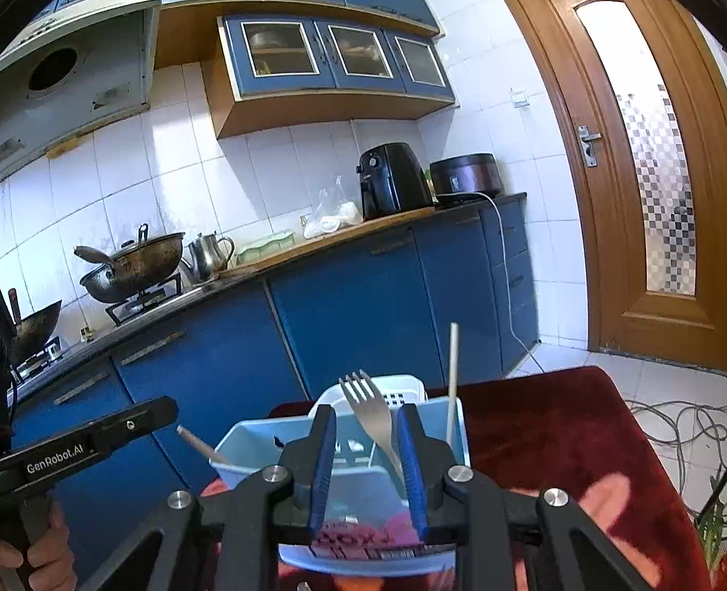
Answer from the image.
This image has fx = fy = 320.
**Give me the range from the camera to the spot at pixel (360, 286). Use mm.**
around 840 mm

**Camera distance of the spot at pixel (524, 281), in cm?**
around 138.8 cm

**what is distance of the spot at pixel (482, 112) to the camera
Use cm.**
around 132.4 cm

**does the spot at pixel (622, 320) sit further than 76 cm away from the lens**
yes

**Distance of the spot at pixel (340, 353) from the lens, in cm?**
around 81.0 cm

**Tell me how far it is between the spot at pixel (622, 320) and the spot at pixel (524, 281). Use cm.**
around 53.2 cm

